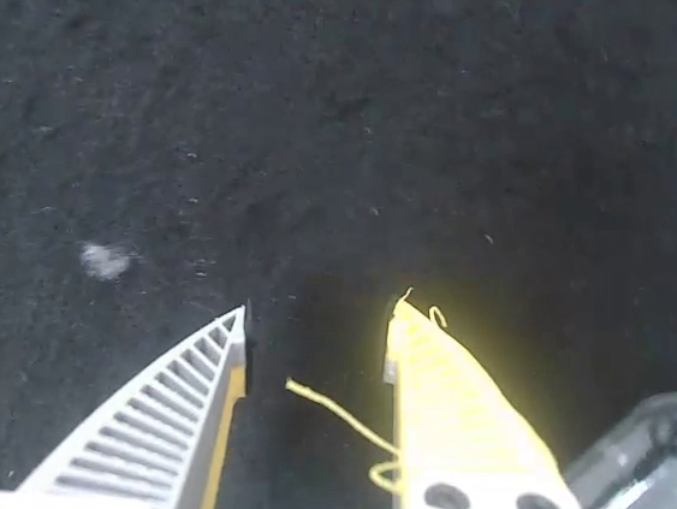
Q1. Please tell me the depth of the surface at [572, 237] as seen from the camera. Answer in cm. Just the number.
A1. 16.4

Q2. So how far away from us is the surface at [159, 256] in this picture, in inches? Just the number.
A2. 6.0

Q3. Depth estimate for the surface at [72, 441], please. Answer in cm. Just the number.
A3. 8.1

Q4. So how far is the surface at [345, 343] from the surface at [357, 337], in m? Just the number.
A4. 0.004

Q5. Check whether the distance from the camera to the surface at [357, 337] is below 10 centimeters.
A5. no

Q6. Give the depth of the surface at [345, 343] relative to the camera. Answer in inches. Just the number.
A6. 6.0

